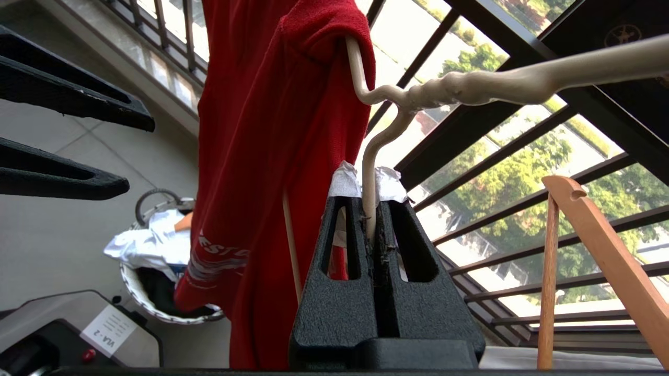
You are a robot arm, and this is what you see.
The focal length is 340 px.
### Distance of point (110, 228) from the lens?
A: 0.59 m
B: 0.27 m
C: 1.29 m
C

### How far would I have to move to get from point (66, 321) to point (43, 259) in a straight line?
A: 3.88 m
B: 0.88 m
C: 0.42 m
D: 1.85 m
C

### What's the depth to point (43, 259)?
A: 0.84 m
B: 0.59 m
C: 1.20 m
C

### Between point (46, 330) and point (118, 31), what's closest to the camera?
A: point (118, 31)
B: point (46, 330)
B

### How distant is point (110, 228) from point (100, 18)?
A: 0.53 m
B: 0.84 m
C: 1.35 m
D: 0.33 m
B

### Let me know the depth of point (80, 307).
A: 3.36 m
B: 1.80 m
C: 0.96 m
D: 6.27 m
C

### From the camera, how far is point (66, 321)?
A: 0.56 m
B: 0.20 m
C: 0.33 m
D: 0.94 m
D

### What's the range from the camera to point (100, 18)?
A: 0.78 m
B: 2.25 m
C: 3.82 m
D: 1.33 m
D

